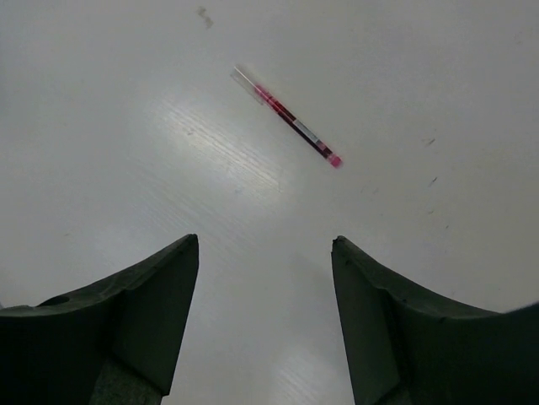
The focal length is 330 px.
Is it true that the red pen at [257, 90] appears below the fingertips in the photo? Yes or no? No
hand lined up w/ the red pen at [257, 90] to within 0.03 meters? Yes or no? No
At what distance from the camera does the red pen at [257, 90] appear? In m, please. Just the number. 0.329
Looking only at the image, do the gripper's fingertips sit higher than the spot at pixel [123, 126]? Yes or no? No
